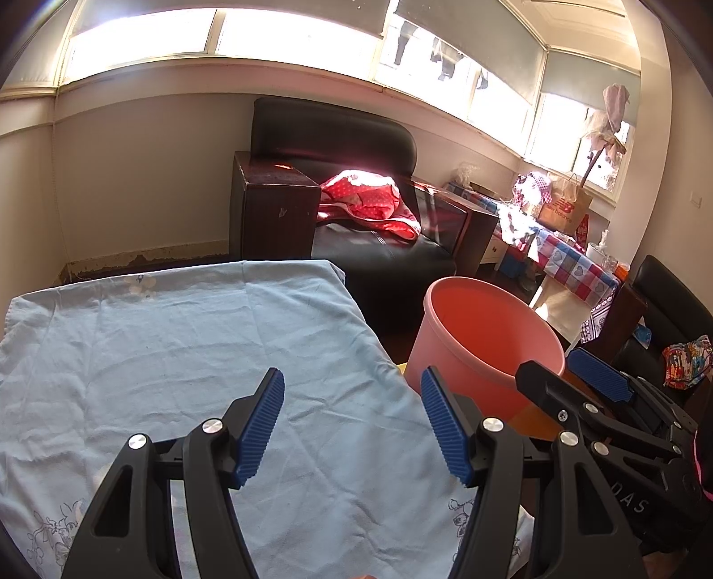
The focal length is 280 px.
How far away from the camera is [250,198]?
55.4 centimetres

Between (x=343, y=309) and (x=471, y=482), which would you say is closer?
(x=471, y=482)

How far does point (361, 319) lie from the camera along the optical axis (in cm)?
32.9

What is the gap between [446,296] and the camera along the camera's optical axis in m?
0.416

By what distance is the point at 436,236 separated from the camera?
3.415 ft

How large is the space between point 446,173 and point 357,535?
1966mm

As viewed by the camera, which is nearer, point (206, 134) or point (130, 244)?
point (206, 134)

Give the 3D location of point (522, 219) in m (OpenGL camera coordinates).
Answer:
(0.964, 0.416, -1.365)

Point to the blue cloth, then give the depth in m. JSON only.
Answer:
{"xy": [186, 366], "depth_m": 0.220}

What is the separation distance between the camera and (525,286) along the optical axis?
1846 mm

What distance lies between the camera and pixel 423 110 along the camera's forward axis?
1300mm

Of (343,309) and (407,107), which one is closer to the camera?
(343,309)

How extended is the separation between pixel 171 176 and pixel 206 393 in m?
1.183

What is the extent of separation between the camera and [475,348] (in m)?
0.458

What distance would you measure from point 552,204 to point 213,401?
196.6cm

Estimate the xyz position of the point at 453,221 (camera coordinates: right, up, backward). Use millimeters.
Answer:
(355, 251, -950)

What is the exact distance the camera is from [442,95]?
1378 mm

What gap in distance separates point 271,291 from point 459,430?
307 millimetres
